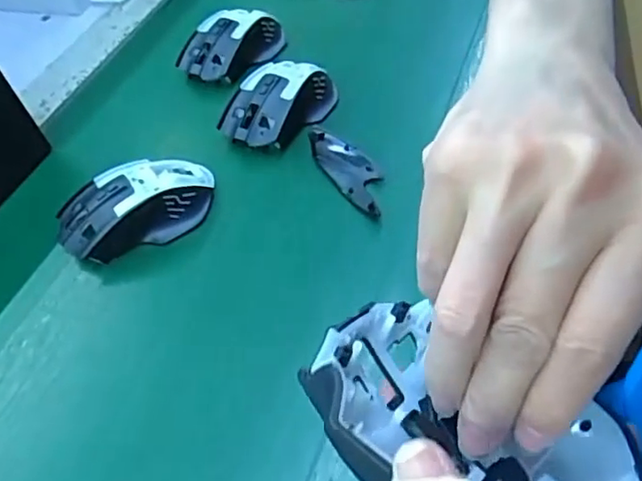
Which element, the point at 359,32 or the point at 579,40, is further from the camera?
the point at 359,32

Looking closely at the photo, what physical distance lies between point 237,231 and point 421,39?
352mm

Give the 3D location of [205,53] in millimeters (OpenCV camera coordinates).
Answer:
(-106, -173, 552)

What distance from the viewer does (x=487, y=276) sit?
0.147 metres

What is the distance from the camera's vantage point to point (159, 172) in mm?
454

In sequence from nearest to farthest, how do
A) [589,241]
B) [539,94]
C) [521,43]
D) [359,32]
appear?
[589,241], [539,94], [521,43], [359,32]

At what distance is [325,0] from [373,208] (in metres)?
0.318

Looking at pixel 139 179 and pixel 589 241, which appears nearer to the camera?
pixel 589 241

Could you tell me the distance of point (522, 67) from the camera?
0.180m

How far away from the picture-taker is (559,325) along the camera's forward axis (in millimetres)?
149

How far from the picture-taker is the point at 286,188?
464mm

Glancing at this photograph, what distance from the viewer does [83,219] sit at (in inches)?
17.08

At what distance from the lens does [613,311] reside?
14.2 centimetres

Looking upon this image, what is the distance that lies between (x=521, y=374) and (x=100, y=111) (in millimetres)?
500

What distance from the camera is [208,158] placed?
1.589ft

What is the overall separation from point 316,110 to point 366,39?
19.5cm

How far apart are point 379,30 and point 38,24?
380mm

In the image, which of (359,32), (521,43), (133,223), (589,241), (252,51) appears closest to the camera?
(589,241)

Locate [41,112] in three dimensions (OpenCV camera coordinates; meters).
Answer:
(-0.259, -0.119, 0.566)

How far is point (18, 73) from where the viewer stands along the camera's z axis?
0.640 meters

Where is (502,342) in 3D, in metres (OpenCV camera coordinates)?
(0.049, 0.027, 0.154)

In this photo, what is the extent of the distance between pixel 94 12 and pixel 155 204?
36.2 centimetres

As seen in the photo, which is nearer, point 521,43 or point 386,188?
point 521,43
